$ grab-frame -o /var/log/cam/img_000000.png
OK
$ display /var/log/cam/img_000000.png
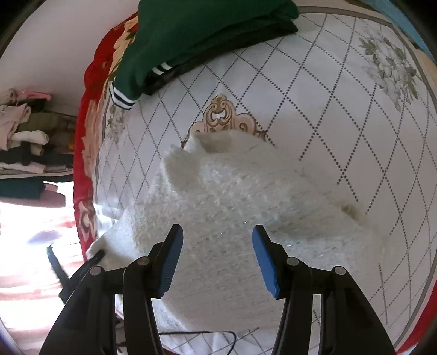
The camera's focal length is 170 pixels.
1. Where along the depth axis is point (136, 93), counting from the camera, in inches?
10.7 in
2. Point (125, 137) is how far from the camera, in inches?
13.8 in
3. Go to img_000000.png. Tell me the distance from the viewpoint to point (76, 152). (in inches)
21.0 in
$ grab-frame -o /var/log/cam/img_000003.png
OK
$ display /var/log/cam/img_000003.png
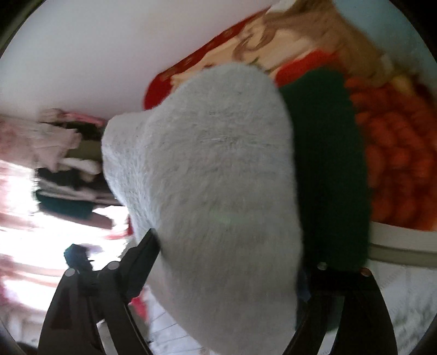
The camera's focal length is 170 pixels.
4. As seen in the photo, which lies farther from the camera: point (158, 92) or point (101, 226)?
point (101, 226)
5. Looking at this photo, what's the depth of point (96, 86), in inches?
27.5 in
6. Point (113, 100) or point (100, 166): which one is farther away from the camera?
point (100, 166)
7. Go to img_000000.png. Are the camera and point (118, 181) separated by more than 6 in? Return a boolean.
true
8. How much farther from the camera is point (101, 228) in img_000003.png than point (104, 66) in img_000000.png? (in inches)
32.5 in
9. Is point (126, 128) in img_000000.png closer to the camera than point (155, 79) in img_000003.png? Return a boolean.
true
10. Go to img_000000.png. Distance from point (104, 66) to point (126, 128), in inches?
21.5 in
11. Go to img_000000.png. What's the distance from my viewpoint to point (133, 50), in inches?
8.1 in
